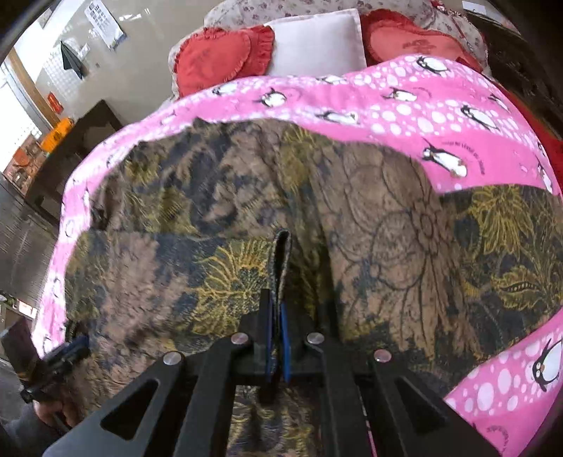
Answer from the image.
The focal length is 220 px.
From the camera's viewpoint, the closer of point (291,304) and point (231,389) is point (231,389).
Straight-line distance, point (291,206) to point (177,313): 12.6 centimetres.
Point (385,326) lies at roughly 8.3 centimetres from the camera.
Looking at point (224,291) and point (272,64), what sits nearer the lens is point (224,291).
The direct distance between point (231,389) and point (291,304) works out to 5.2 centimetres.
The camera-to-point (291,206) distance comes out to 15.7 centimetres.
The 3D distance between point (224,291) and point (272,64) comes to 63.0 centimetres.
